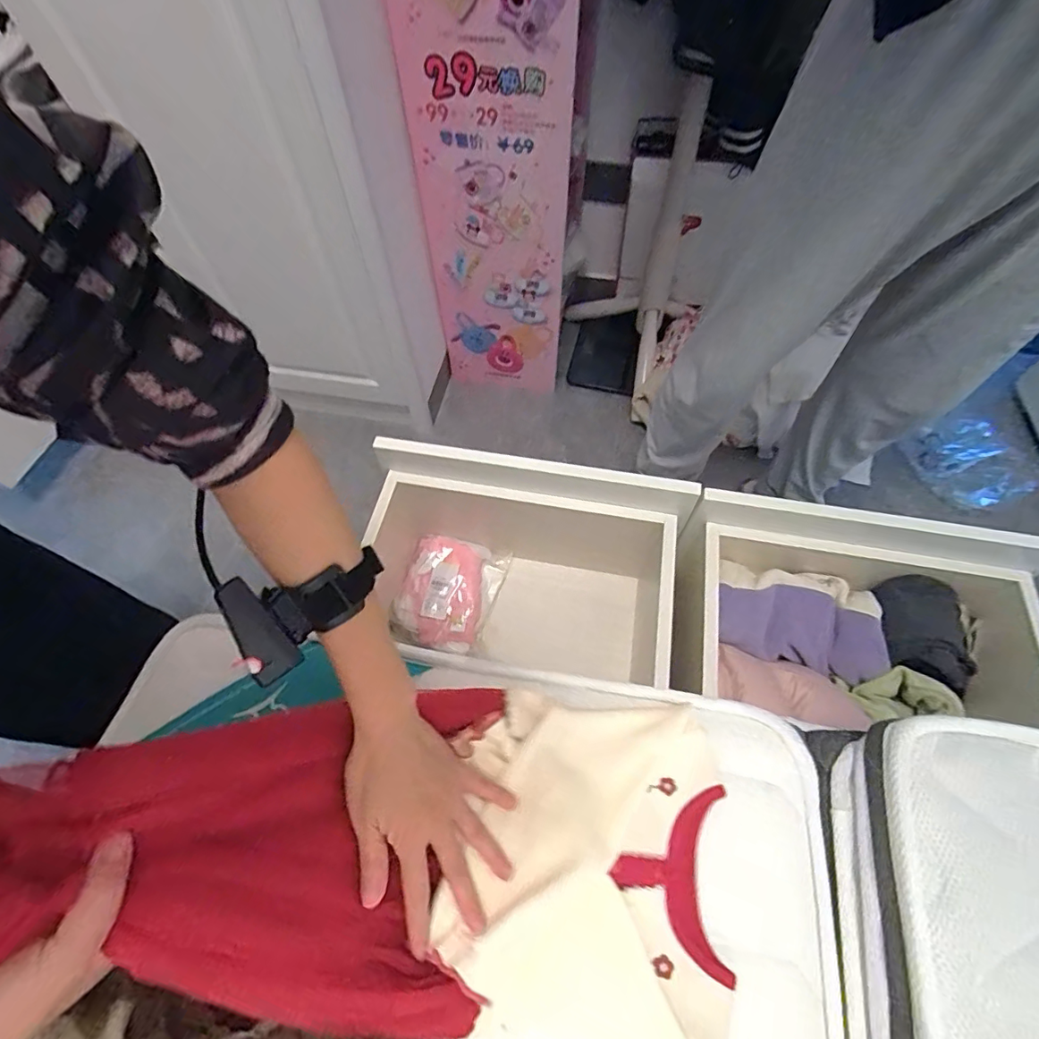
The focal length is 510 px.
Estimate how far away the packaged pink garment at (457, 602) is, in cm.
91.6
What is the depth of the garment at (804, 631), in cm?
73.7
